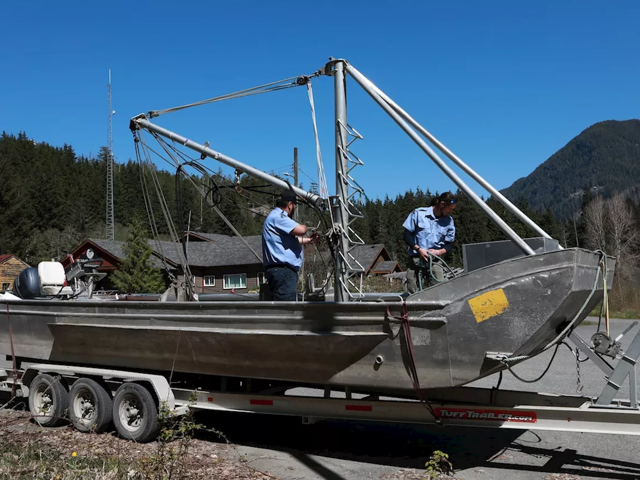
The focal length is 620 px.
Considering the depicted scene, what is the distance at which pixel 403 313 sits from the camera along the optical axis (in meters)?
5.11

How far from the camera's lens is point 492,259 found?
6.27m

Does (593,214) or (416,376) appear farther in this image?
(593,214)

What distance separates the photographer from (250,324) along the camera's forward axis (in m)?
5.83

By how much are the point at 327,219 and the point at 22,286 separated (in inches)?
187

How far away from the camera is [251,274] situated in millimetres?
44380

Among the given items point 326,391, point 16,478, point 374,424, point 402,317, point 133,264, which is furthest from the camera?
point 133,264

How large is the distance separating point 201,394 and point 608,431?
3.87 meters

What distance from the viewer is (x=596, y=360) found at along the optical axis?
17.3ft

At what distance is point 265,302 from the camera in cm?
564

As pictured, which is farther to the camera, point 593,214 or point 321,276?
point 593,214

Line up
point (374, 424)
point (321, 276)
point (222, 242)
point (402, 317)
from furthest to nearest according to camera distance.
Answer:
point (222, 242)
point (321, 276)
point (374, 424)
point (402, 317)

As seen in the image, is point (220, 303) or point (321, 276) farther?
point (321, 276)

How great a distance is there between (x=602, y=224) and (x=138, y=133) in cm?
4712

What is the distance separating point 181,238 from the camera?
325 inches

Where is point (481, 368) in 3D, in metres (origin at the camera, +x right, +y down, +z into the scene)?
(1.31, 1.04, 5.01)

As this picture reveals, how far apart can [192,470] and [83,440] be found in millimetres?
1877

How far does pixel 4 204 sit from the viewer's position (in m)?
70.5

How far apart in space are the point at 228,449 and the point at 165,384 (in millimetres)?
960

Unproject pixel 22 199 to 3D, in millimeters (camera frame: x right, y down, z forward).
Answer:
(-34663, -4716, 71326)

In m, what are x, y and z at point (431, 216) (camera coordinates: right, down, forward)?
(1.20, -0.25, 6.63)

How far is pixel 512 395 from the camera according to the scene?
560 centimetres

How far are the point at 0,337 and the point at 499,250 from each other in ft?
21.0
